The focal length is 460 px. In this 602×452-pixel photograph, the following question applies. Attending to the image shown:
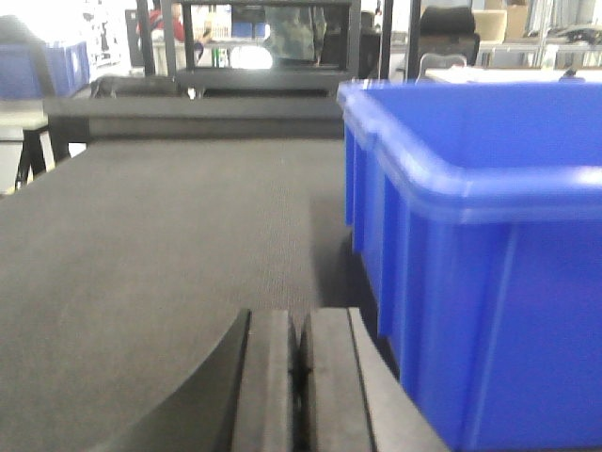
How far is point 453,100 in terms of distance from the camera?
521 millimetres

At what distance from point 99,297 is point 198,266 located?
97 millimetres

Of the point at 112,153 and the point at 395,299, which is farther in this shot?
the point at 112,153

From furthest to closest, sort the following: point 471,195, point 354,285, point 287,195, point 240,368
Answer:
1. point 287,195
2. point 354,285
3. point 471,195
4. point 240,368

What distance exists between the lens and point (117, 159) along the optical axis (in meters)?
0.838

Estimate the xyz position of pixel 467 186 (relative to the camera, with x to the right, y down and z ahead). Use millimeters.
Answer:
(75, -8, 198)

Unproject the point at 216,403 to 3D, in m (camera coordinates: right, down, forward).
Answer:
(-0.012, 0.031, 0.074)

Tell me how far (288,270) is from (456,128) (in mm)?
254

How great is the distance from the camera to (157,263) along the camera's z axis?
0.481 m

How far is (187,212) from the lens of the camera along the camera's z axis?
0.607 m

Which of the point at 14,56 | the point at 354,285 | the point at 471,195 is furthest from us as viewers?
the point at 14,56

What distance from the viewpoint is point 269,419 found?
72mm

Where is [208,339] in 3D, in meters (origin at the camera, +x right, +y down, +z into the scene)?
(-0.065, 0.106, 0.368)

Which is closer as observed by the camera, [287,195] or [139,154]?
[287,195]

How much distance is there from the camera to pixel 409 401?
77 millimetres

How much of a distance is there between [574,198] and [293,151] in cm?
68.9

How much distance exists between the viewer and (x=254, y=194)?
670 mm

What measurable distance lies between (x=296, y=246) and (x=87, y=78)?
1571mm

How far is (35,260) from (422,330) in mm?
411

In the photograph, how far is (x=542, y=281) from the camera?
21.4cm

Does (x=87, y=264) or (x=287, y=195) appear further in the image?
(x=287, y=195)

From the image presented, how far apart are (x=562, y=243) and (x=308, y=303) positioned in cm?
24.2

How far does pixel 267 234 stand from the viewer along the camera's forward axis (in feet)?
1.798
